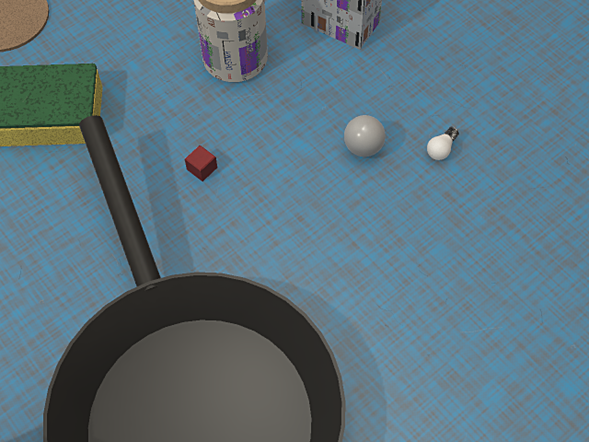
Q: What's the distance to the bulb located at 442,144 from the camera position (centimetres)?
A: ~87.8 centimeters
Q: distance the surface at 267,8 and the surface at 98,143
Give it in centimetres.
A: ~27.4 centimeters
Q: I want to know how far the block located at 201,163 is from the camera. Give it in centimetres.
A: ~87.2 centimeters
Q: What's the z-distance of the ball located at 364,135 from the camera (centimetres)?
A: ~86.7 centimeters
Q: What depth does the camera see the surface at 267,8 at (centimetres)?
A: ~99.4 centimeters
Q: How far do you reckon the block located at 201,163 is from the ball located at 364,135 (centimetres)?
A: ~15.7 centimeters
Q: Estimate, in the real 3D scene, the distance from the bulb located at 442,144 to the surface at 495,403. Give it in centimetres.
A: ~25.1 centimeters
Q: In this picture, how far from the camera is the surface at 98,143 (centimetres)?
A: ~82.5 centimeters
